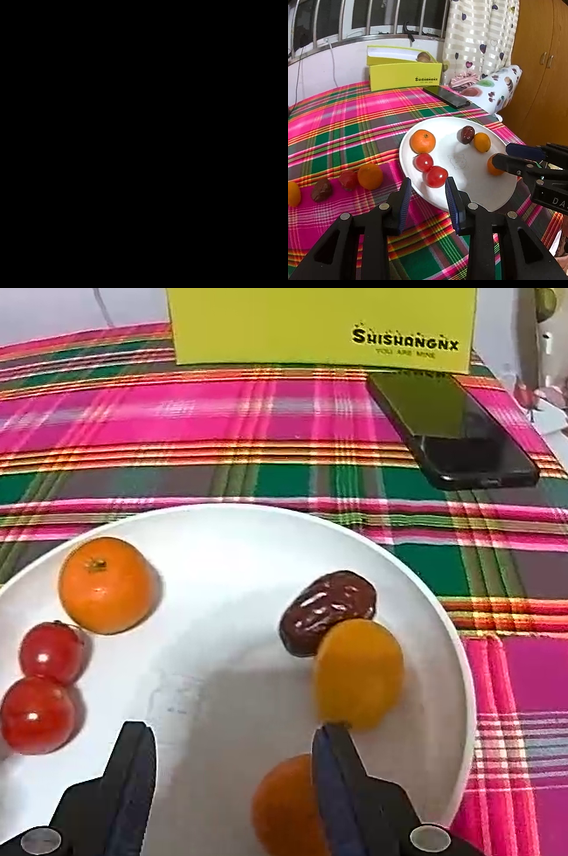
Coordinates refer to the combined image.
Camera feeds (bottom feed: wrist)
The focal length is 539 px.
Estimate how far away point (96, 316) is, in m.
0.682
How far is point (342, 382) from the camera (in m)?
0.408
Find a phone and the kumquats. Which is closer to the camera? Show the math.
Phone: pixel (451, 431), depth ≈ 31.8 cm
Kumquats: pixel (359, 672), depth ≈ 16.9 cm
Depths: 16.9 < 31.8
Closer to the camera: kumquats
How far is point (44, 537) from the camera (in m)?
0.290
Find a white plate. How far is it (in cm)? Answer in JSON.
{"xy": [443, 663], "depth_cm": 17.5}
